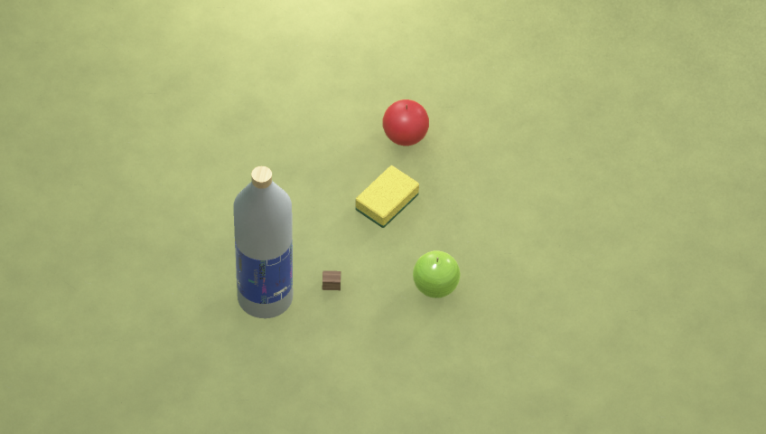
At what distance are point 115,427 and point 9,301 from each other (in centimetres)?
29.3

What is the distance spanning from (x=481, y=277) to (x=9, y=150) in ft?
2.66

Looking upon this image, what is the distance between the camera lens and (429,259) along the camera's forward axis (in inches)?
146.95

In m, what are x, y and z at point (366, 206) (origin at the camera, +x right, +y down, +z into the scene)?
(-0.027, -0.017, 3.842)

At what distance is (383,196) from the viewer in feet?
12.64

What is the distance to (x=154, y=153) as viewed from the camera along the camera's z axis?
393.4cm

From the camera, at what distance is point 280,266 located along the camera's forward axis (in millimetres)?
3643

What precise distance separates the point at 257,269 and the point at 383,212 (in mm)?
289

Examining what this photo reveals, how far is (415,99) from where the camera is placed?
4018 millimetres

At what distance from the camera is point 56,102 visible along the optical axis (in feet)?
13.11

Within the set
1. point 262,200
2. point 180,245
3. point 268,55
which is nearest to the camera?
point 262,200

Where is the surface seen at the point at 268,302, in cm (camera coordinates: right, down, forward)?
(-17.8, 13.3, 370.6)

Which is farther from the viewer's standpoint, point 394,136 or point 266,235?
point 394,136

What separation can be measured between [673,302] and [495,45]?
1.960 feet

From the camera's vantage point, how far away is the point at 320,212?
3868 millimetres

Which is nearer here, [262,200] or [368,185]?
[262,200]

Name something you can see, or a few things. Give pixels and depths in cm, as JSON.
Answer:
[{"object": "bottle", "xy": [263, 247], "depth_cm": 358.9}, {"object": "sponge", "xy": [387, 196], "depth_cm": 385.3}]

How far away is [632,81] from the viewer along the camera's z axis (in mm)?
4052
